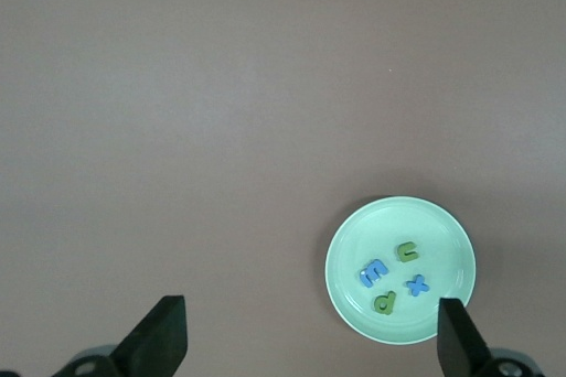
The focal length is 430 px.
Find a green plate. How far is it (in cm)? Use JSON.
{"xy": [419, 244], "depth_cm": 58.9}
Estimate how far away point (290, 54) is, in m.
0.582
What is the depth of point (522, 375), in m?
0.102
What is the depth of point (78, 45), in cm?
57.5
